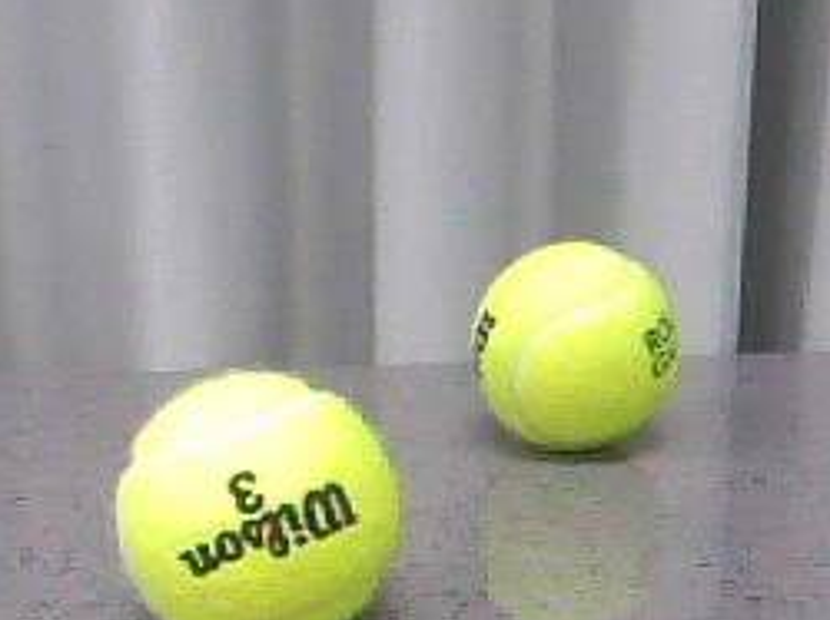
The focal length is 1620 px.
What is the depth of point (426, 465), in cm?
53.9
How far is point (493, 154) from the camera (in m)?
0.650
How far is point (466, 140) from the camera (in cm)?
64.1
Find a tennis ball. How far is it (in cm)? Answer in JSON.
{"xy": [260, 508], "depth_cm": 36.4}
